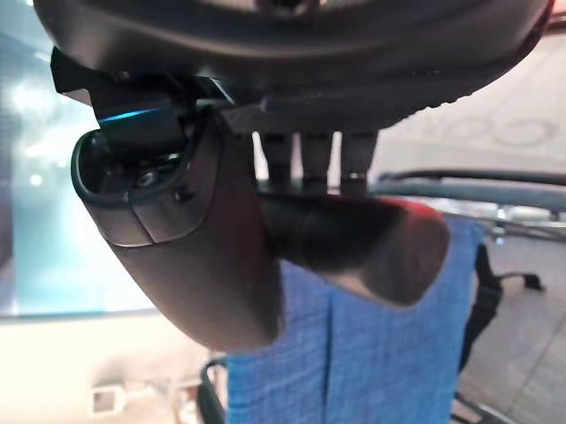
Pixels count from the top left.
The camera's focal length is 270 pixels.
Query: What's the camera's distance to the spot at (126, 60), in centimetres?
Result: around 4.4 centimetres
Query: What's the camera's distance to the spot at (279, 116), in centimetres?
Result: around 7.3 centimetres
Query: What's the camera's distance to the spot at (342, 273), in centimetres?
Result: around 6.9 centimetres
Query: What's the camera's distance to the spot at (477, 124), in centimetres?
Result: around 71.3 centimetres
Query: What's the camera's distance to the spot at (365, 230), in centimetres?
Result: around 6.7 centimetres
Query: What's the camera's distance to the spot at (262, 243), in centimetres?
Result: around 6.7 centimetres
